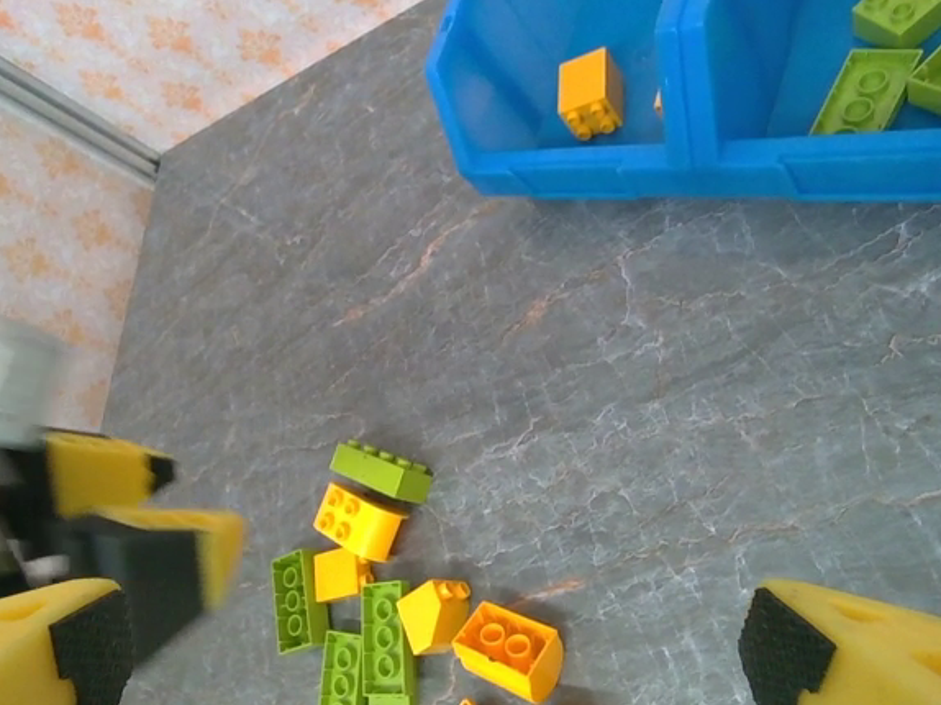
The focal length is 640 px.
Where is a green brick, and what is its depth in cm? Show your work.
Position in the image: (300, 615)
Opposite edges: (295, 552), (305, 648)
Span in pixels = sqrt((305 - 295)**2 + (648 - 552)**2) = 97 px
Physical span ~ 6.4 cm
Depth = focal length * physical span / span in pixels = 640 * 6.4 / 97 = 42.2 cm
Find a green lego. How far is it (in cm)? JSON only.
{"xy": [869, 90], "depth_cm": 31.5}
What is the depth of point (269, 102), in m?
0.705
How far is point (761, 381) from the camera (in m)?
0.323
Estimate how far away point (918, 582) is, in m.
0.263
